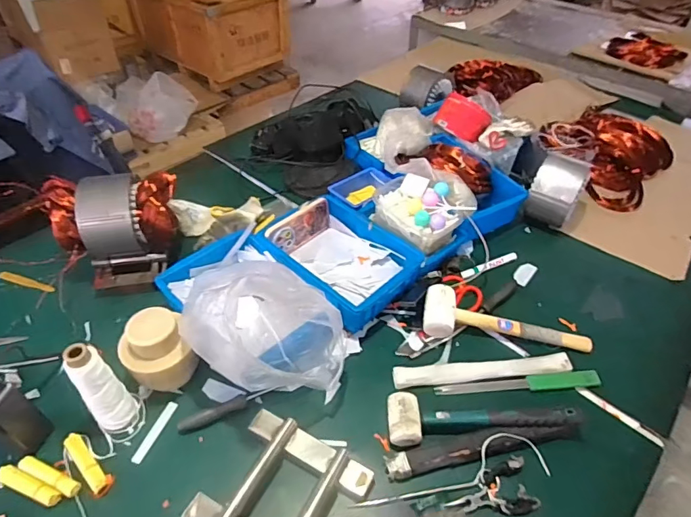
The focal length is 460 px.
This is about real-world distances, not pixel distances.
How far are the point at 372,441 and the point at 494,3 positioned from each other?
1.93 metres

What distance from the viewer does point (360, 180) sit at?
1076 mm

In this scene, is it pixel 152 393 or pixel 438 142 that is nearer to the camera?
pixel 152 393

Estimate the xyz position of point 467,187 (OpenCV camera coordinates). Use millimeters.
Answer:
(264, -154, 993)

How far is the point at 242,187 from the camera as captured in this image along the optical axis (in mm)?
1120

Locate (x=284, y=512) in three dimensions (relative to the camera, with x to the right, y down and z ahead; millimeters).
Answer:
(-82, 341, 615)

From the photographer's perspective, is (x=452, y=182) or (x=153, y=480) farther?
(x=452, y=182)

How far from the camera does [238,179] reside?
1.14 m

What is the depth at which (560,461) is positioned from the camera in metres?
0.67

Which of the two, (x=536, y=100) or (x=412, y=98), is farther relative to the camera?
(x=536, y=100)

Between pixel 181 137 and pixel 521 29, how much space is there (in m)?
1.68

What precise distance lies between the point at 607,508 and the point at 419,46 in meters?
1.69

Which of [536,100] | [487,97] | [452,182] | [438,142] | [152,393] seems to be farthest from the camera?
[536,100]

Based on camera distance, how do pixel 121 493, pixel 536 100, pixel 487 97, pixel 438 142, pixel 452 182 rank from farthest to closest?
pixel 536 100, pixel 487 97, pixel 438 142, pixel 452 182, pixel 121 493

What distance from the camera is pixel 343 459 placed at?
639 millimetres

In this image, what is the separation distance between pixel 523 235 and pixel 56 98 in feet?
4.30

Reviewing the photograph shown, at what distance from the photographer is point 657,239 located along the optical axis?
107.4 cm

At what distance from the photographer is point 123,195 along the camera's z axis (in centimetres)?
81.7

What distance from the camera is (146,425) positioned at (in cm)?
70.4

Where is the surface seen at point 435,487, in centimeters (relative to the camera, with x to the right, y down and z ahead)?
(12.6, 32.1, 64.1)

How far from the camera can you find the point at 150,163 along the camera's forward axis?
2.27 m

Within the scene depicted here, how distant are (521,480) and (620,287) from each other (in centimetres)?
48.1

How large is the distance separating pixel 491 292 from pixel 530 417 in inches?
11.43
